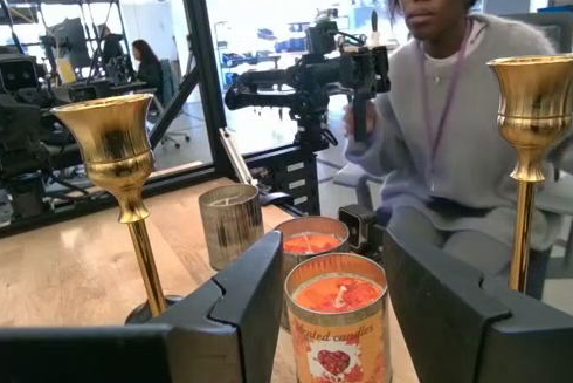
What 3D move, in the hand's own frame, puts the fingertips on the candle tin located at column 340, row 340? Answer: In the tool frame, the candle tin located at column 340, row 340 is offset from the fingertips by 2.0 centimeters to the right, 13.4 centimeters down and 10.3 centimeters forward.
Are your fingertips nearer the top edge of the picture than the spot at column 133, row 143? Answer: No.
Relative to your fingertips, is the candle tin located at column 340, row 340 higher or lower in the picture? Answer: In the picture, the candle tin located at column 340, row 340 appears lower than the fingertips.
